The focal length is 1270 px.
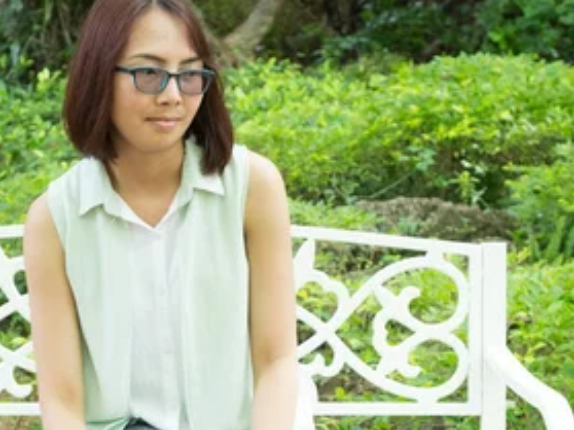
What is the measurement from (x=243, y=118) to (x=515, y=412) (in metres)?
3.02

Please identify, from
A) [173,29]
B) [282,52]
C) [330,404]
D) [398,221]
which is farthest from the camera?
[282,52]

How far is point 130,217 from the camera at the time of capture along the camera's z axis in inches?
93.7

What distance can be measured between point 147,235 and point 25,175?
2629mm

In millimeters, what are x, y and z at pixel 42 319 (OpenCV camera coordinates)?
(-454, 195, 2334)

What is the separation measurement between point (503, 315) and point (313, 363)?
1.44 feet

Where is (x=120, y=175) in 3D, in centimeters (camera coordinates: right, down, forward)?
(-32, -7, 241)

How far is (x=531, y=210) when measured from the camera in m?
4.60

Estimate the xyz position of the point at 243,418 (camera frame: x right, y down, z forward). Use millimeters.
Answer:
(-83, 389, 2428)

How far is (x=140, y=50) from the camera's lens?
225cm

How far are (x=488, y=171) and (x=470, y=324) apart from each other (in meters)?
2.42

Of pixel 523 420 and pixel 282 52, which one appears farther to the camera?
pixel 282 52

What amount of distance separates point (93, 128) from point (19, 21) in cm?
591

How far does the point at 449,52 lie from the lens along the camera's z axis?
339 inches

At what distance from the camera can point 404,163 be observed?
17.0 ft

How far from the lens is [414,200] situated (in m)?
4.78

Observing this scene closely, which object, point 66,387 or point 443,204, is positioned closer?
point 66,387

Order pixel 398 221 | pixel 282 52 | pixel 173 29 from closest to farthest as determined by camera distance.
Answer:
1. pixel 173 29
2. pixel 398 221
3. pixel 282 52

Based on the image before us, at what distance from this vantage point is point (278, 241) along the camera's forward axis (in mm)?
2440

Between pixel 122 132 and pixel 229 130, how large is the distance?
8.4 inches

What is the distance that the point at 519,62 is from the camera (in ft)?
19.9

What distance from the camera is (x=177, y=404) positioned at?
2.40m

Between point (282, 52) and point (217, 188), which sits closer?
point (217, 188)
